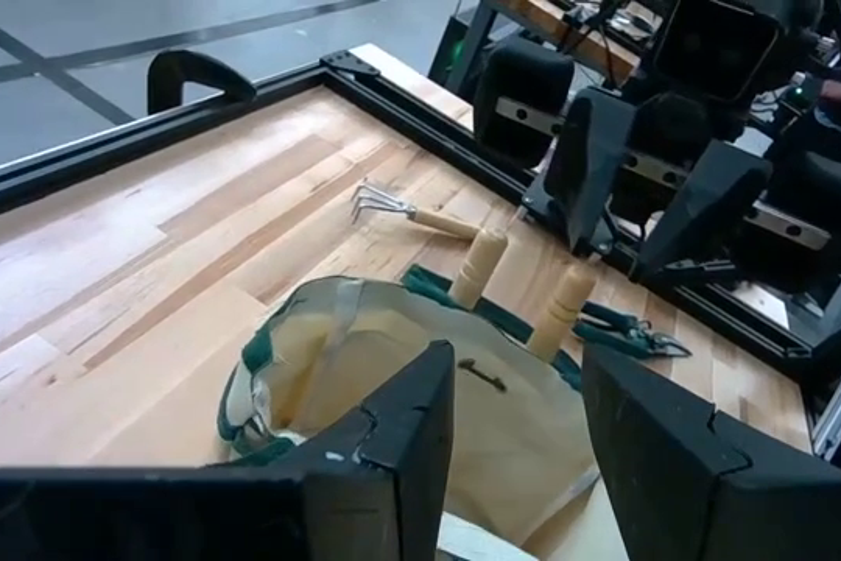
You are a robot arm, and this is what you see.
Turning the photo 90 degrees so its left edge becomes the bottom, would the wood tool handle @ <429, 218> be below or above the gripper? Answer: Below
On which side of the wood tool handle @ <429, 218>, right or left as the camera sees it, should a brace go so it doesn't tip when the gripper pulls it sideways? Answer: Right
